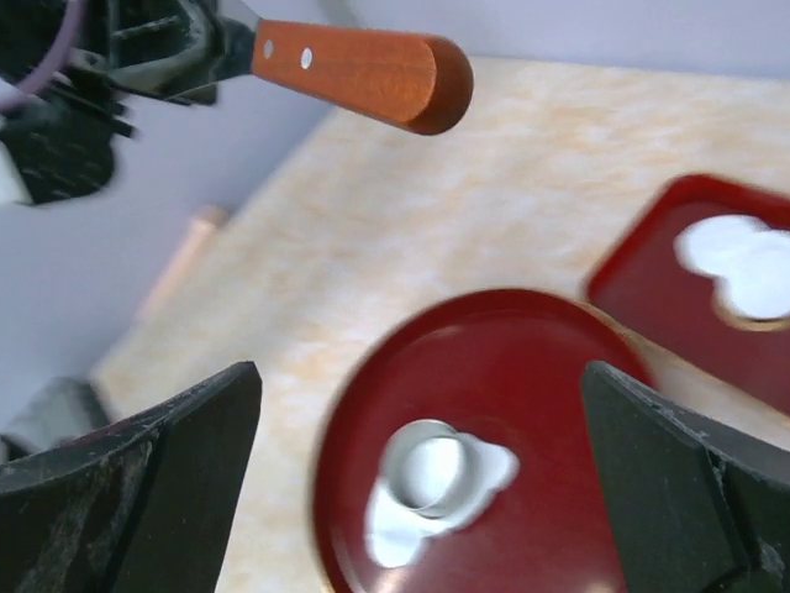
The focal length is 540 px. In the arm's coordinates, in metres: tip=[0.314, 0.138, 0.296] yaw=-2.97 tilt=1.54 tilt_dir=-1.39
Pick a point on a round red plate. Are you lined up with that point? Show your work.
Round red plate: pixel (477, 367)
Spot straight below the gripper: (601, 574)
Offset right in the picture ≈ -0.078 m
Offset up in the picture ≈ 0.178 m
Picture right, in the arm's axes = (cos(yaw), sin(yaw)) = (cos(-2.97), sin(-2.97)) = (-0.985, -0.171)
Picture up, in the arm's axes = (-sin(yaw), cos(yaw)) = (0.171, -0.985)
Move = offset right × picture right + offset up × picture up = -0.078 × (-0.985, -0.171) + 0.178 × (0.171, -0.985) = (0.107, -0.162) m
Target = tip + move = (0.314, 0.138) + (0.107, -0.162) = (0.421, -0.024) m
Distance to move = √(0.107² + (-0.162)²) = 0.194 m
Lined up (within 0.02 m)? 0.194 ≥ 0.02, so no
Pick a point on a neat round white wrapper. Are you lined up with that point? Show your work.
Neat round white wrapper: pixel (710, 241)
Spot straight below the gripper: (601, 574)
Offset right in the picture ≈ 0.141 m
Offset up in the picture ≈ 0.244 m
Picture right, in the arm's axes = (cos(yaw), sin(yaw)) = (cos(-2.97), sin(-2.97)) = (-0.985, -0.171)
Picture up, in the arm's axes = (-sin(yaw), cos(yaw)) = (0.171, -0.985)
Move = offset right × picture right + offset up × picture up = 0.141 × (-0.985, -0.171) + 0.244 × (0.171, -0.985) = (-0.097, -0.264) m
Target = tip + move = (0.314, 0.138) + (-0.097, -0.264) = (0.217, -0.126) m
Distance to move = √((-0.097)² + (-0.264)²) = 0.281 m
Lined up (within 0.02 m)? 0.281 ≥ 0.02, so no
